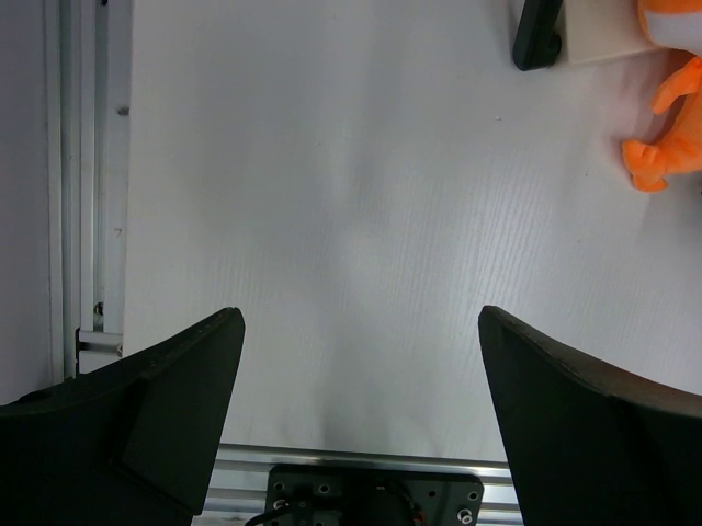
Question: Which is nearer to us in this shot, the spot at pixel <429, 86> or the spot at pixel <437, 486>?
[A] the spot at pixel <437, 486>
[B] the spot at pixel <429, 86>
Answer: B

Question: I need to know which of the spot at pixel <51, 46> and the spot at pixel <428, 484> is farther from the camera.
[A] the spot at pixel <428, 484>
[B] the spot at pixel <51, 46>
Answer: A

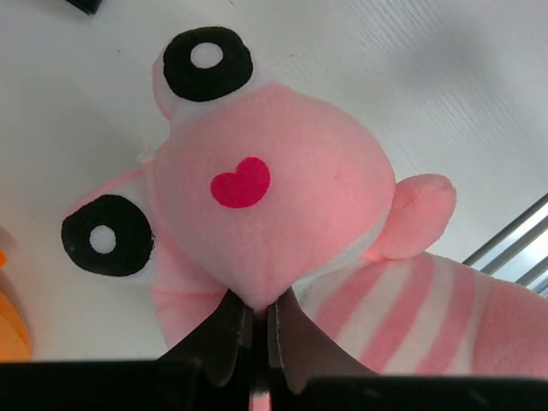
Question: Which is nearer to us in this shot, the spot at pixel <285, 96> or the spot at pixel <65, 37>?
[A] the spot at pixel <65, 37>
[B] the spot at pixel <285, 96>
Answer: B

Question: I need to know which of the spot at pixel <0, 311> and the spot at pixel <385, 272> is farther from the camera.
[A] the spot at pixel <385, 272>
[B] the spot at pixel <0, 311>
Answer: B

